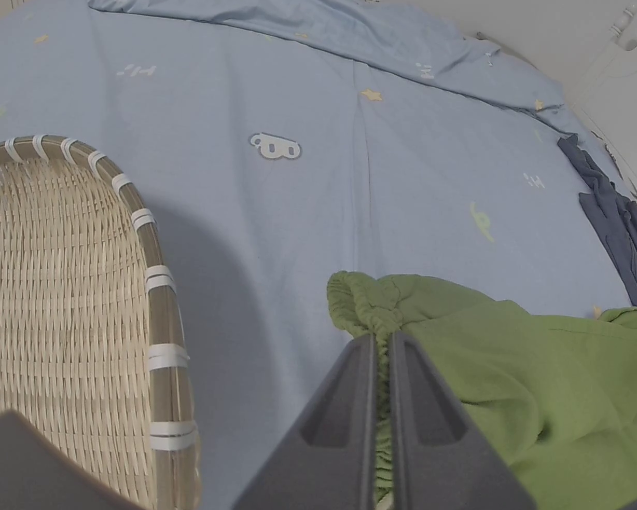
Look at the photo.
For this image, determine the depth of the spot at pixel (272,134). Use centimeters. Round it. 26 cm
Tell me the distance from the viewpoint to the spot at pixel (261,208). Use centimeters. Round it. 22 cm
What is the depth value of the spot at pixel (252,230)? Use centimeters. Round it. 21 cm
